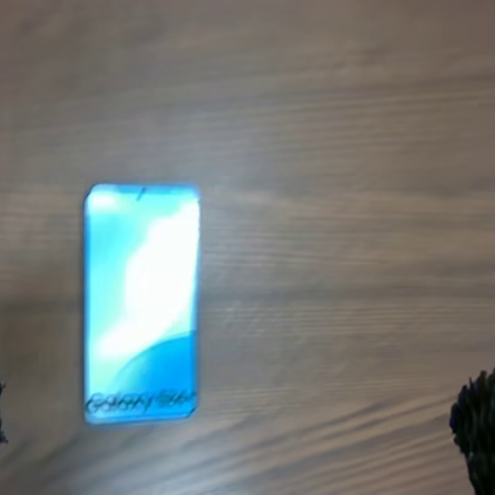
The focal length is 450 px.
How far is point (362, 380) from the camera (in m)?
0.35
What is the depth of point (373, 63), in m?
0.37
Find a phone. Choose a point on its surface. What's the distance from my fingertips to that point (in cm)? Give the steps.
Where the fingertips would meet: pixel (211, 406), depth: about 9.5 cm
Phone: pixel (142, 217), depth: about 31.4 cm
Ahead = object depth - fingertip depth = 31.4 - 9.5 = 21.9 cm
Right of the fingertips: about -5.0 cm
Down from the fingertips: about -5.5 cm
Total distance = sqrt(ahead^2 + right^2 + down^2) = sqrt(21.9^2 + (-5.0)^2 + (-5.5)^2) = 23.1 cm
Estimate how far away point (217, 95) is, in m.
0.33
